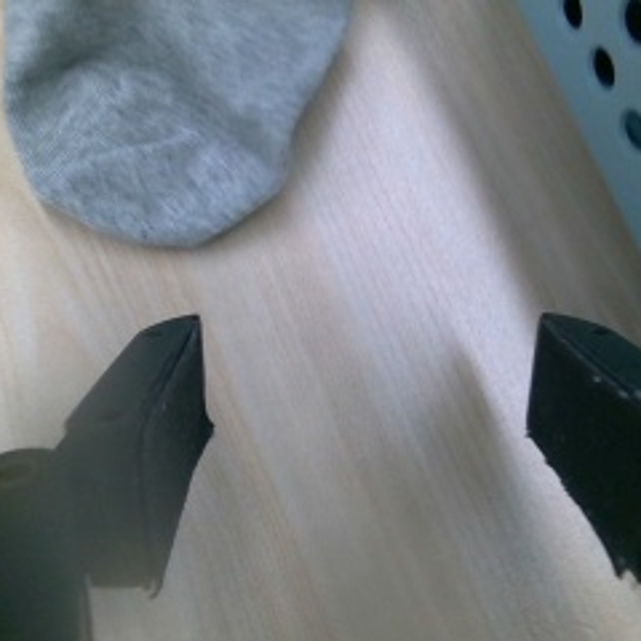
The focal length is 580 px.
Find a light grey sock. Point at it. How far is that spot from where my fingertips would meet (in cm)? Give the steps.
Where the fingertips would meet: pixel (362, 354), depth ≈ 11.2 cm
Light grey sock: pixel (158, 86), depth ≈ 13.9 cm
Forward = object depth - fingertip depth = 13.9 - 11.2 = 2.7 cm
Right of the fingertips ≈ -4.7 cm
Down from the fingertips ≈ -6.3 cm
Total distance = sqrt(forward^2 + right^2 + down^2) = sqrt(2.7^2 + (-4.7)^2 + (-6.3)^2) = 8.3 cm
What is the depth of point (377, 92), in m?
0.15
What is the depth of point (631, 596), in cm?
12.6
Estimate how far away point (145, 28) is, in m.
0.13
